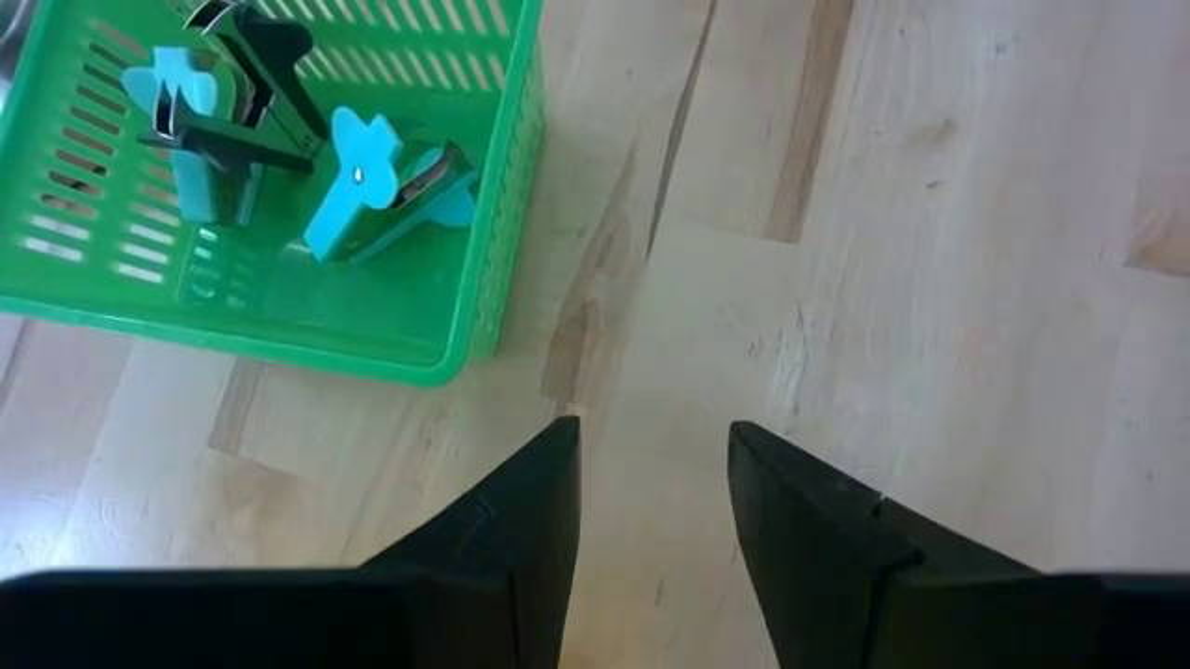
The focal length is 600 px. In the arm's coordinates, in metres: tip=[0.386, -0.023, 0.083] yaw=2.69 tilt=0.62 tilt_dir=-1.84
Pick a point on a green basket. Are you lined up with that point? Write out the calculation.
Green basket: at (475, 279)
Going straight down, the gripper lands at: (666, 466)
Gap right in the image ≈ -0.042 m
Gap up in the image ≈ 0.040 m
Image right, in the arm's axes = (cos(yaw), sin(yaw)) = (cos(2.69), sin(2.69)) = (-0.900, 0.436)
Image up, in the arm's axes = (-sin(yaw), cos(yaw)) = (-0.436, -0.900)
Move = gap right * image right + gap up * image up = -0.042 * (-0.900, 0.436) + 0.040 * (-0.436, -0.900) = (0.020, -0.054) m
New position = tip + move = (0.386, -0.023) + (0.020, -0.054) = (0.406, -0.077) m
Length of the move = sqrt(0.020^2 + (-0.054)^2) = 0.058 m
Lined up (within 0.02 m)? 0.058 >= 0.02, so no
